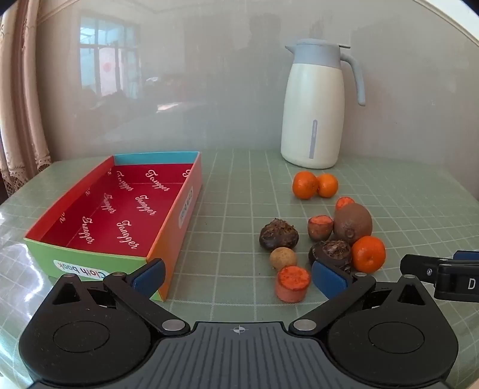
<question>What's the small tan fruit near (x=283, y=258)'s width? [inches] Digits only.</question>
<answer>1.0</answer>
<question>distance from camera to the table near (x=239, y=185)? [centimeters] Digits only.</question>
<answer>36.6</answer>
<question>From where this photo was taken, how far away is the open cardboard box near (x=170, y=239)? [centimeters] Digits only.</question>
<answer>20.2</answer>
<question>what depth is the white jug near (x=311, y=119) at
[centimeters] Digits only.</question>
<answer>37.7</answer>
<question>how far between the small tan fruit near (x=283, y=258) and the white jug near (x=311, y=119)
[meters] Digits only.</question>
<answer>0.290</answer>
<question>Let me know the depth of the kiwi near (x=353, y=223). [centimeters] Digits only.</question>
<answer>22.1</answer>
